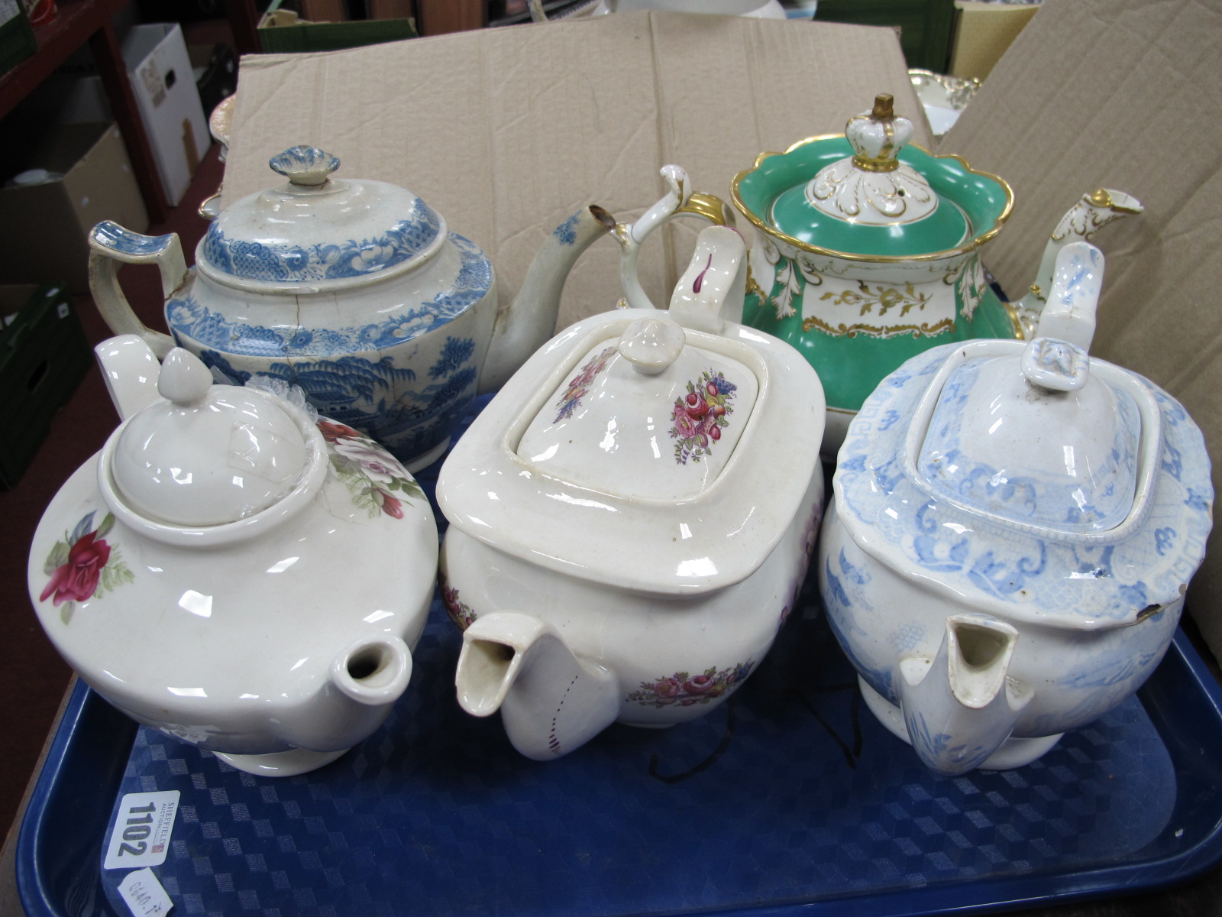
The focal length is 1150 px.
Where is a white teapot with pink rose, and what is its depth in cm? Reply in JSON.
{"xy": [632, 516], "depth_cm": 44.0}
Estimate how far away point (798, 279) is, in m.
0.568
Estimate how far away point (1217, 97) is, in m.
0.613
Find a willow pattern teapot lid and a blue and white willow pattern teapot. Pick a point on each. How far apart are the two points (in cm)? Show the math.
Willow pattern teapot lid: pixel (319, 229), depth: about 55.3 cm
Blue and white willow pattern teapot: pixel (358, 299), depth: about 55.4 cm
Difference in the image plane: about 3.8 cm
Depth difference = 55.4 - 55.3 = 0.1 cm
Straight-line distance = sqrt(difference in the image plane^2 + depth difference^2) = sqrt(3.8^2 + 0.1^2) = 3.8 cm
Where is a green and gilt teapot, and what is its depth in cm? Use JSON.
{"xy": [883, 252], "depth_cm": 55.8}
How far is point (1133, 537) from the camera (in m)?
0.436
